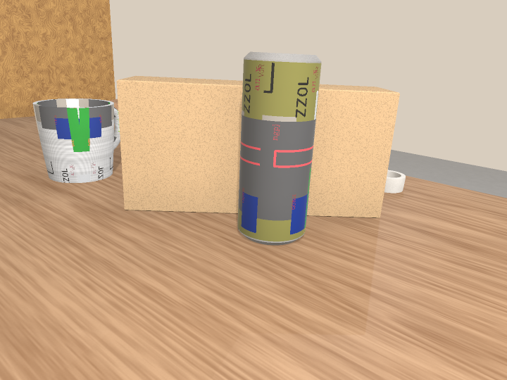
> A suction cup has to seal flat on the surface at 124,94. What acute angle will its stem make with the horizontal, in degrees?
About 0°
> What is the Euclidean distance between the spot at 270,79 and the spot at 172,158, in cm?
About 11.8 cm
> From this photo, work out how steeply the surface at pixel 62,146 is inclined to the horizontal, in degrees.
About 85°
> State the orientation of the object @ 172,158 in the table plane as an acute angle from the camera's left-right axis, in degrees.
About 2°
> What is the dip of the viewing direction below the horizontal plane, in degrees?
About 19°
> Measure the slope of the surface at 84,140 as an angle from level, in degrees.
About 86°
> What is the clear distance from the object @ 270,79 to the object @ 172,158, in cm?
About 0.9 cm
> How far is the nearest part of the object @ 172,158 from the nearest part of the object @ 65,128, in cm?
About 4.7 cm
